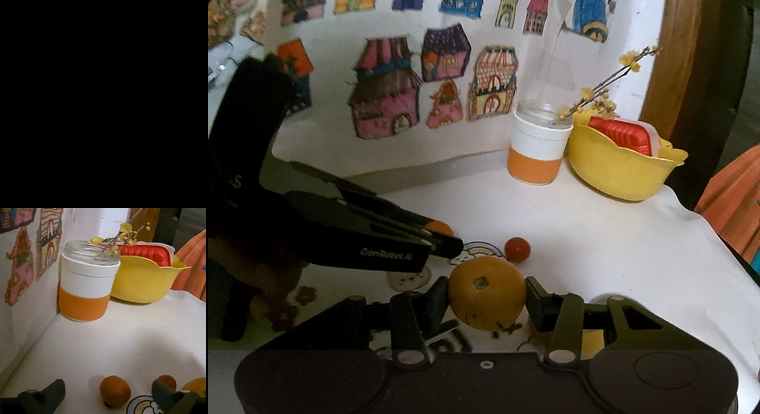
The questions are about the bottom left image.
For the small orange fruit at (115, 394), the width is 2.7 cm.
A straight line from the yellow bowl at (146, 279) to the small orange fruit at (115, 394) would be 20.5 cm long.
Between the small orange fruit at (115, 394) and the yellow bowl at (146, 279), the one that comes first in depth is the small orange fruit.
